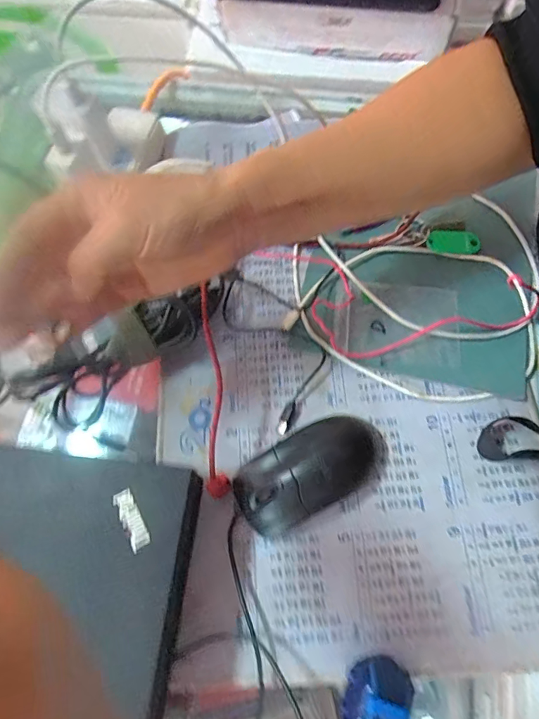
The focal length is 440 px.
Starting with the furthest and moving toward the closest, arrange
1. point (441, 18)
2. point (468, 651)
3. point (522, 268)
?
1. point (441, 18)
2. point (522, 268)
3. point (468, 651)

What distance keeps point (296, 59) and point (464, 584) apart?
0.567m

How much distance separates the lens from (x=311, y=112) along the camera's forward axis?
1.490 feet

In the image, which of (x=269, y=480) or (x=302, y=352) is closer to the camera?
(x=269, y=480)

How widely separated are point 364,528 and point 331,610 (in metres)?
0.058

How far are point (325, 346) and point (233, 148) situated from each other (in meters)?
0.235

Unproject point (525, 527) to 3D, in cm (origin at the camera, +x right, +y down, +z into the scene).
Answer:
(18.1, 11.9, 31.0)

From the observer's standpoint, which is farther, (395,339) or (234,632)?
(395,339)

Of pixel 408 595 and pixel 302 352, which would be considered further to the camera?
pixel 302 352

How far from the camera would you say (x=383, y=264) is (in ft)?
1.259

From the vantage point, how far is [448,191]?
27.7 cm

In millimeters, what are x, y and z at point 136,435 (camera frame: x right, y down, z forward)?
(-150, 85, 495)

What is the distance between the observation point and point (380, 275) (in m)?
0.381

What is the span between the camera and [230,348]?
367 mm

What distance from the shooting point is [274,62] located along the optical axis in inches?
20.69

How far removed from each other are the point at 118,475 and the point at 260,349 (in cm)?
14.7

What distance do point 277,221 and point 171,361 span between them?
0.509ft

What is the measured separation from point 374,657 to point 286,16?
2.025ft

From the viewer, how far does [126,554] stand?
10.46 inches

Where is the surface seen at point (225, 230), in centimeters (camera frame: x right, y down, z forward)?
(-2.2, -6.6, 22.3)

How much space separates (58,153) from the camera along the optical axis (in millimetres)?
340

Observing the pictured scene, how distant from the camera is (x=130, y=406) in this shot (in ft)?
1.675

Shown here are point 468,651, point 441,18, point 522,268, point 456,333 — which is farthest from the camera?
point 441,18
